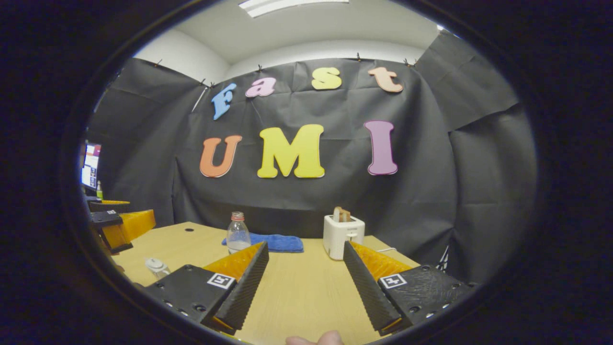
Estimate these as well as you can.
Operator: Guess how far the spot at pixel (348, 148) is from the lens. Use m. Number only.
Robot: 0.646
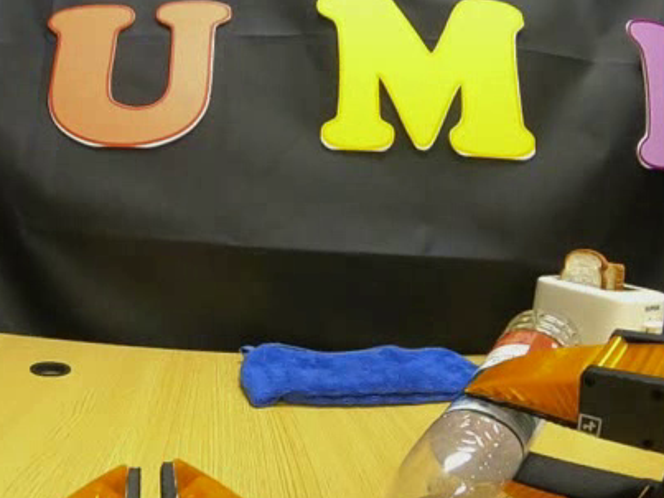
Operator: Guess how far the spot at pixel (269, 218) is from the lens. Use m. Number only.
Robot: 0.746
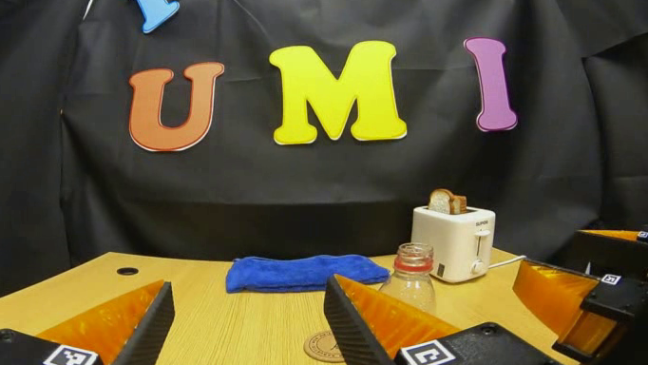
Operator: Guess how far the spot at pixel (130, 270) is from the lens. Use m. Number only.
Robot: 0.575
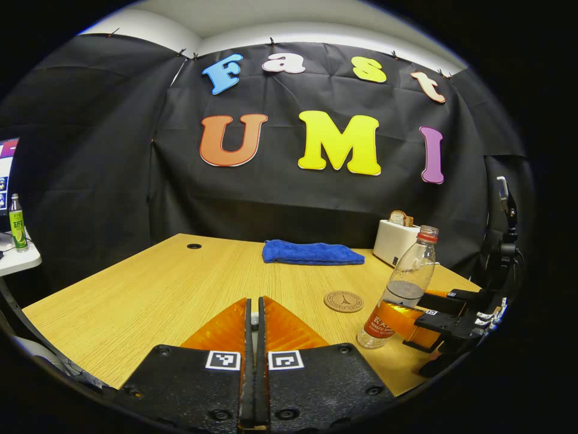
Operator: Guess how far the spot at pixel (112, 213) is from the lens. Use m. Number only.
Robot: 0.553
